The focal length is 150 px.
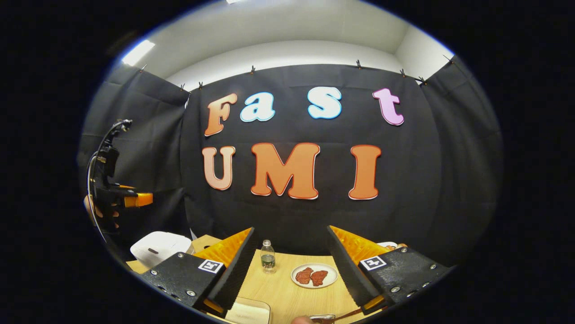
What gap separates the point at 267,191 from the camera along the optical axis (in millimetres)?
747

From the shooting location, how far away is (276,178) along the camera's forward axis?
741 mm

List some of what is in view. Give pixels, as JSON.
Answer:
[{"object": "clear plastic bottle", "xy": [267, 256]}, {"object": "white rectangular lidded box", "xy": [247, 311]}]

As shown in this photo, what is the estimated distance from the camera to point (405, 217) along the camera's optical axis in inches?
21.83

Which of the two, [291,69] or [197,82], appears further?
[197,82]

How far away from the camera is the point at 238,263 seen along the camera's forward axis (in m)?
0.08

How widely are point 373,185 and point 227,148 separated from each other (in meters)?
0.88

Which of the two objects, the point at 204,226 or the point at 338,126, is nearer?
the point at 338,126

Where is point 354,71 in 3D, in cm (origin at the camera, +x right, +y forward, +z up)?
(43.8, 69.5, 71.2)

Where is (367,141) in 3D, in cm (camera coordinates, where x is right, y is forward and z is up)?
(40.9, 66.1, 13.4)

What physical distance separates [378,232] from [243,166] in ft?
2.91

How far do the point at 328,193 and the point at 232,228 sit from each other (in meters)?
0.68

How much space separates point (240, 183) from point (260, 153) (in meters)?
0.24

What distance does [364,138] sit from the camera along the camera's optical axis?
665 millimetres

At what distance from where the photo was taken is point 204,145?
0.91m

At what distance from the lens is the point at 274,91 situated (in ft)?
2.62

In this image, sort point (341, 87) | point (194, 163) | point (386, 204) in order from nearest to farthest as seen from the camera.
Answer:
1. point (386, 204)
2. point (341, 87)
3. point (194, 163)

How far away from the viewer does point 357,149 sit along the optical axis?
668 millimetres
